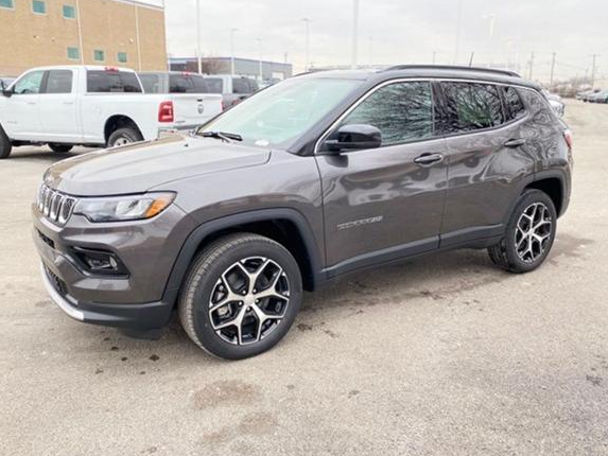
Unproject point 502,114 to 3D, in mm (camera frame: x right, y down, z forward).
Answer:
(1702, -979, 4484)

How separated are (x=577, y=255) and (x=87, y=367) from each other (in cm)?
473

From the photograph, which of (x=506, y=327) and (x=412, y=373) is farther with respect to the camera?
(x=506, y=327)

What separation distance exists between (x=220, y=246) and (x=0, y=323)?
188cm

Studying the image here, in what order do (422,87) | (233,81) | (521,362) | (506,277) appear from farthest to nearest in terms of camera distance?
(233,81) → (506,277) → (422,87) → (521,362)

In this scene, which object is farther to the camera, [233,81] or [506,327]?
[233,81]

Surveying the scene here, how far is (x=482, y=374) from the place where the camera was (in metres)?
3.17

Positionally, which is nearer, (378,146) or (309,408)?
(309,408)

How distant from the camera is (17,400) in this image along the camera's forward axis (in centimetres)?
286

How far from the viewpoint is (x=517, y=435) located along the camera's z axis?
2.63 metres

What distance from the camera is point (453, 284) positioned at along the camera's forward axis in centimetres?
459

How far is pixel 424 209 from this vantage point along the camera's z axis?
3.91 metres

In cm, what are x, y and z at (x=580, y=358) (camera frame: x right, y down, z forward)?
(178, 84, 337)

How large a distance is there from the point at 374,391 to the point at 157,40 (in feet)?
219

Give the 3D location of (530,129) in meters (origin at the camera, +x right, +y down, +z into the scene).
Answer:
(1.98, -0.86, 4.59)

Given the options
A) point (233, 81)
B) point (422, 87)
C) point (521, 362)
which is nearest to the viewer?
point (521, 362)

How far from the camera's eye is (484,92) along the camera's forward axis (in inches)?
172

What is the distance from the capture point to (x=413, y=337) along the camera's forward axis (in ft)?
11.8

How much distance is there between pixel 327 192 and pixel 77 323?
6.60 feet

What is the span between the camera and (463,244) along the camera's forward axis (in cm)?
431

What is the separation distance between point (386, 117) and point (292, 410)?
2118mm

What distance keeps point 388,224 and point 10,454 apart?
2.59 meters

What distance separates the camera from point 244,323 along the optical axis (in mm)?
3261
